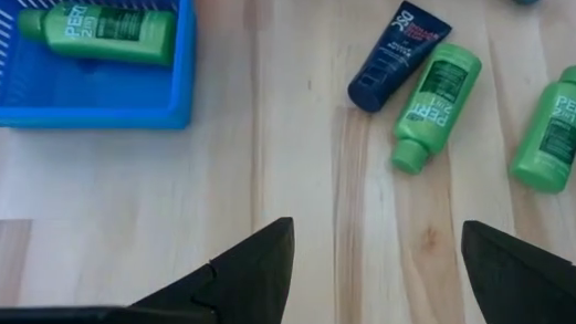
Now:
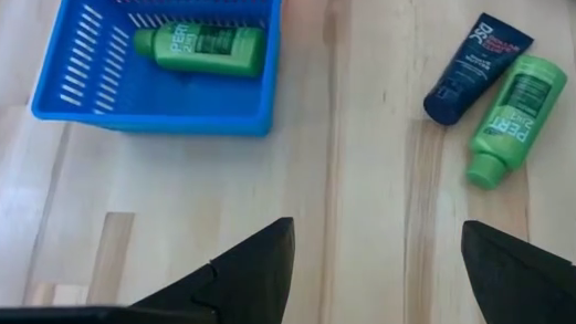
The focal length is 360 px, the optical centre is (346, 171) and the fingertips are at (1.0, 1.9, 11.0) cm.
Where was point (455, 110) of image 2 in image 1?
[378, 97]
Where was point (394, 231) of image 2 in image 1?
[323, 222]
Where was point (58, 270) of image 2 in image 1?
out of view
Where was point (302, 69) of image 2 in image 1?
[222, 56]
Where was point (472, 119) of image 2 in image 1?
[395, 106]
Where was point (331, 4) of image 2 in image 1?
out of view
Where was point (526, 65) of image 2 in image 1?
[445, 53]
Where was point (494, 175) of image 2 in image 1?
[417, 160]
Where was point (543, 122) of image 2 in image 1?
[461, 106]
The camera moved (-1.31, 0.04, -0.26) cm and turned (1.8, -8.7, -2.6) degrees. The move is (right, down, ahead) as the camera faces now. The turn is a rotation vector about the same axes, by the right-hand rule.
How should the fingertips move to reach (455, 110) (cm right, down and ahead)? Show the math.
Match in image 1: (378, 97)
Lens distortion: small
With the camera's turn undone = (378, 97) rotated by (-1.8, 8.7, 2.6) degrees = (437, 110)
Parallax in x = 437 - 455 = -18 px
Pixels from centre = 437 - 346 = 91 px
Depth = (focal length * move right - pixels from centre * move ahead) / parallax = (360 * (-1.31) - 91 * (-0.26)) / (-18) = (-471.6 - (-23.66)) / (-18) = -447.94 / (-18) = 24.9 cm
Right of the camera = (x - centre x) * depth / focal length = (455 - 346) * 24.9 / 360 = 7.5 cm
Down from the camera = (y - centre y) * depth / focal length = (110 - 171) * 24.9 / 360 = -4.2 cm
From the fingertips = (right, down, depth) - fingertips = (7.5, -4.2, 24.9) - (1.0, 1.9, 11.0) = (6.5, -6.1, 13.9) cm
Would closing now pinch that exact spot? no
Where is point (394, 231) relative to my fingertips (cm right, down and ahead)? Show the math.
Match in image 1: (323, 222)
Lens distortion: small
With the camera's turn undone = (323, 222) rotated by (-1.8, 8.7, 2.6) degrees = (375, 234)
Parallax in x = 375 - 394 = -19 px
Pixels from centre = 375 - 346 = 29 px
Depth = (focal length * move right - pixels from centre * move ahead) / parallax = (360 * (-1.31) - 29 * (-0.26)) / (-19) = (-471.6 - (-7.54)) / (-19) = -464.06 / (-19) = 24.4 cm
Right of the camera = (x - centre x) * depth / focal length = (394 - 346) * 24.4 / 360 = 3.3 cm
Down from the camera = (y - centre y) * depth / focal length = (231 - 171) * 24.4 / 360 = 4.1 cm
From the fingertips = (right, down, depth) - fingertips = (3.3, 4.1, 24.4) - (1.0, 1.9, 11.0) = (2.3, 2.2, 13.4) cm
Would closing now pinch that exact spot? no
